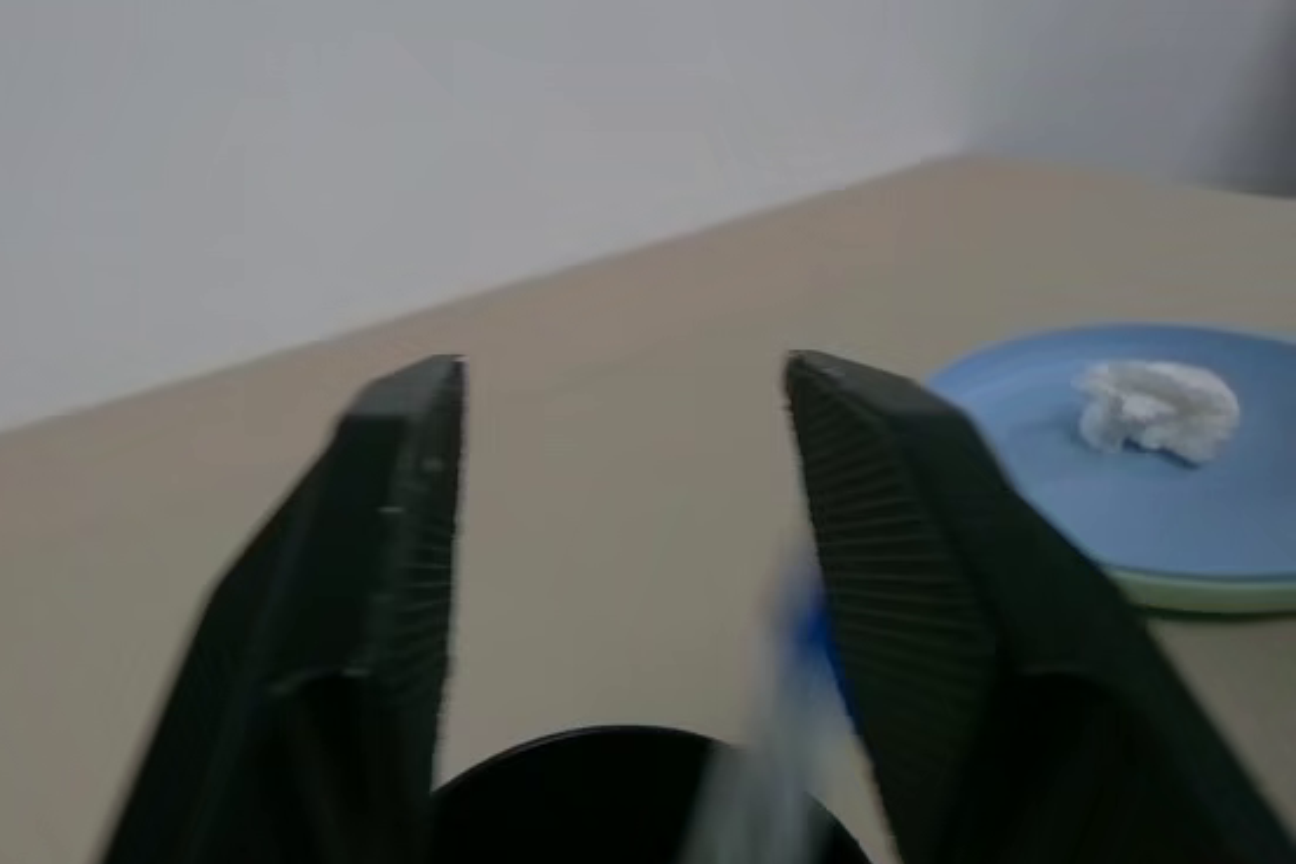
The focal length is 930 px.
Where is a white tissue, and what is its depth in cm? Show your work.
Pixel: (1163, 407)
Endpoints: (1151, 450), (1164, 361)
Span in pixels = sqrt((1164 - 1151)^2 + (450 - 361)^2) = 90 px
Actual span: about 3.8 cm
Distance from the camera = focal length * actual span / span in pixels = 930 * 3.8 / 90 = 39.3 cm
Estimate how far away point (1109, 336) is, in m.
0.45
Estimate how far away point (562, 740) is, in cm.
18.7
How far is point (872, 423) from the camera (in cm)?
7.7
